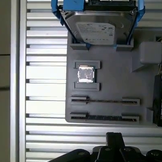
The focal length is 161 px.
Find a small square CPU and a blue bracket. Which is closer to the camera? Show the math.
Small square CPU: pixel (85, 75), depth ≈ 34.0 cm
Blue bracket: pixel (74, 2), depth ≈ 19.9 cm
Depths: 19.9 < 34.0
Answer: blue bracket
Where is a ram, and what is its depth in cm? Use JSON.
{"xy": [104, 118], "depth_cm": 34.8}
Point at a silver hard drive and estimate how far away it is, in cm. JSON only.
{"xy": [96, 27], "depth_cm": 24.7}
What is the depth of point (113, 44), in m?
0.335
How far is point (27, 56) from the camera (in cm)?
36.2
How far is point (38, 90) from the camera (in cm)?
36.2
